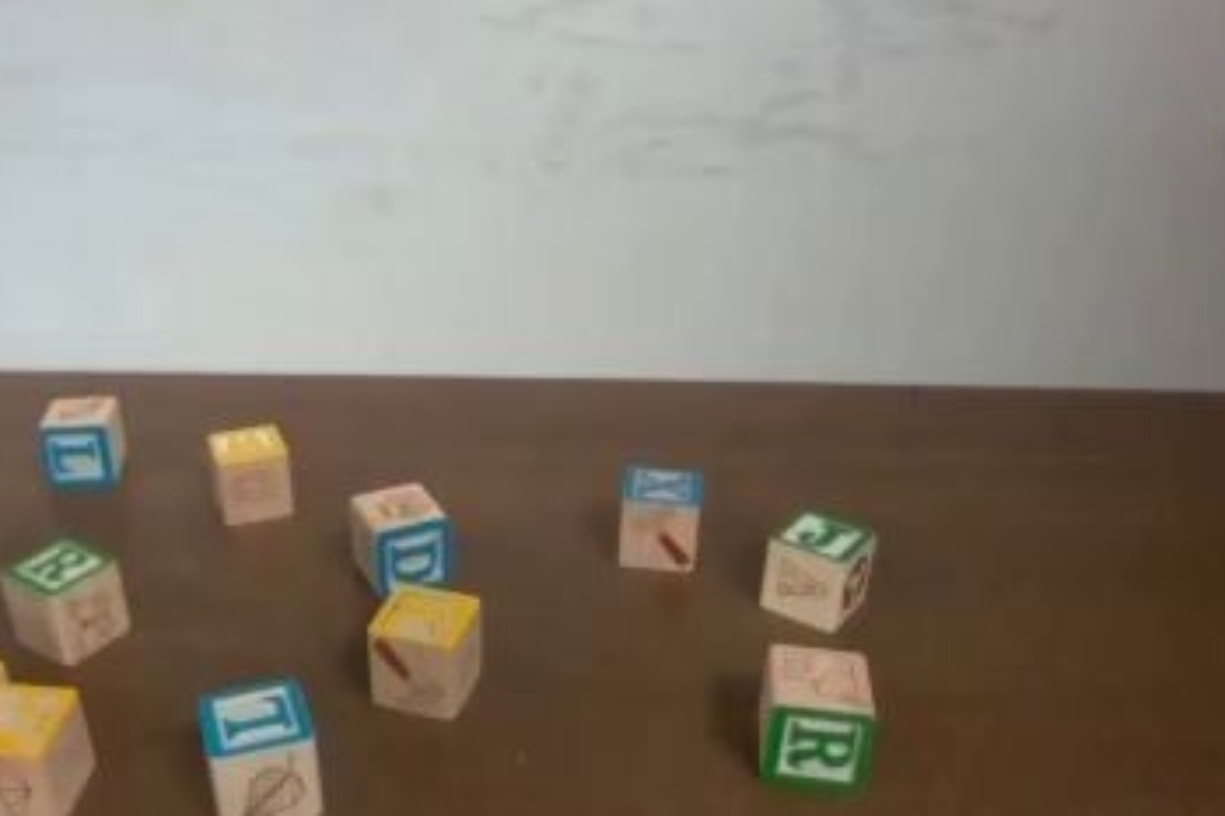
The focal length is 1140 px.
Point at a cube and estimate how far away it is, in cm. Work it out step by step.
Location: (257, 726)
Edges: (211, 766), (311, 747)
Apparent size = √((311 - 211)² + (766 - 747)²) = 102 px
Physical size ≈ 2.8 cm
Distance = focal length × physical size / apparent size = 1140 × 2.8 / 102 = 31.3 cm
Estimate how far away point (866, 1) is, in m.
0.530
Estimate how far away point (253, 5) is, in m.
0.546
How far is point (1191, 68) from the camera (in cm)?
53.4
